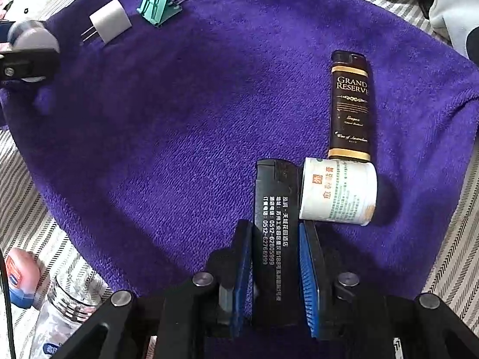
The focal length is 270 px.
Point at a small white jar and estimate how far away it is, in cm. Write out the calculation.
Pixel: (338, 191)
Edges: (336, 222), (342, 160)
Apparent size = sqrt((342 - 336)^2 + (222 - 160)^2) = 62 px
Physical size: about 2.7 cm
Depth = focal length * physical size / apparent size = 270 * 2.7 / 62 = 11.8 cm
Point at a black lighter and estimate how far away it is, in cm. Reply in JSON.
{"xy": [275, 213], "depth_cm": 11.9}
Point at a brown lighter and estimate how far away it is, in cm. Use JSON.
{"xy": [351, 109], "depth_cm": 14.1}
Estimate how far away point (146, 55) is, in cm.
17.2
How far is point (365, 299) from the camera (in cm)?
6.7
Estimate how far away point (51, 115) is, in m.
0.158
